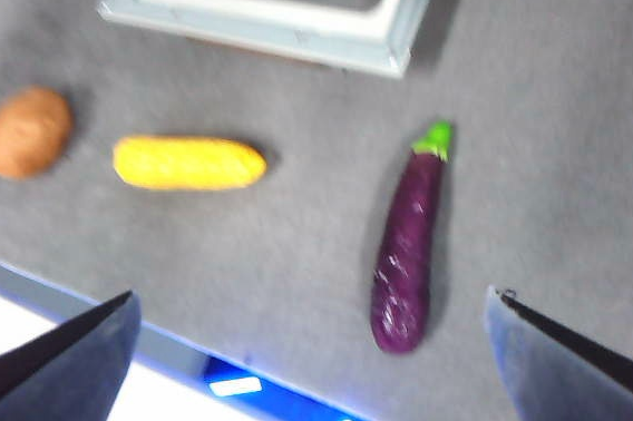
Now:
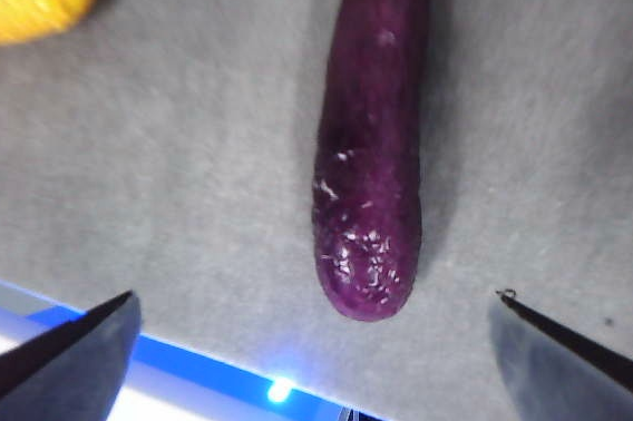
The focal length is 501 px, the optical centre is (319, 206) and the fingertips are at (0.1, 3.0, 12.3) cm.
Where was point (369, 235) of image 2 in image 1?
[403, 302]
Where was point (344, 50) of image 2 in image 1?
[396, 211]
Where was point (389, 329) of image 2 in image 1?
[407, 371]
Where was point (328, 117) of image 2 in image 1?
[384, 242]
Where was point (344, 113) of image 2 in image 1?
[394, 239]
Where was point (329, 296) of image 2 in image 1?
[376, 338]
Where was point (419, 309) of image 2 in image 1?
[426, 359]
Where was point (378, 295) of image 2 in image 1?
[406, 337]
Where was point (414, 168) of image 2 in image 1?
[426, 273]
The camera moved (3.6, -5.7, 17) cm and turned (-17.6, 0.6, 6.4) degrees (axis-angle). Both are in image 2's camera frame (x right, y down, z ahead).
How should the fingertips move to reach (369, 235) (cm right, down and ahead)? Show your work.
Same point in image 1: (403, 302)
Lens distortion: small
Corrected for the turn = (403, 302) rotated by (17.6, -0.6, -6.4) degrees = (398, 137)
Parallax in y = 137 - 235 = -98 px
Pixels from centre = 137 - 206 = -69 px
Depth = (focal length * move down - pixels from centre * move ahead) / parallax = (501 * (-5.7) - (-69) * 17) / (-98) = (-2855.7 - (-1173)) / (-98) = -1682.7 / (-98) = 17.2 cm
Right of the camera = (x - centre x) * depth / focal length = (369 - 319) * 17.2 / 501 = 1.7 cm
Down from the camera = (y - centre y) * depth / focal length = (235 - 206) * 17.2 / 501 = 1.0 cm
From the fingertips = (right, down, depth) - fingertips = (1.7, 1.0, 17.2) - (0.1, 3.0, 12.3) = (1.6, -2.0, 4.9) cm
Between the fingers? no
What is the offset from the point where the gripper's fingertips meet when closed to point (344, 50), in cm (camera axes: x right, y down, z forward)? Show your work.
Same point in image 1: (396, 211)
Lens distortion: small
Corrected for the turn = (396, 211) rotated by (17.6, -0.6, -6.4) degrees = (385, 44)
Parallax in x = 385 - 344 = 41 px
Pixels from centre = 385 - 319 = 66 px
Depth = (focal length * move right - pixels from centre * move ahead) / parallax = (501 * 3.6 - 66 * 17) / 41 = (1803.6 - 1122) / 41 = 681.6 / 41 = 16.6 cm
Right of the camera = (x - centre x) * depth / focal length = (344 - 319) * 16.6 / 501 = 0.8 cm
Down from the camera = (y - centre y) * depth / focal length = (50 - 206) * 16.6 / 501 = -5.2 cm
From the fingertips = (right, down, depth) - fingertips = (0.8, -5.2, 16.6) - (0.1, 3.0, 12.3) = (0.7, -8.2, 4.3) cm
Between the fingers? no
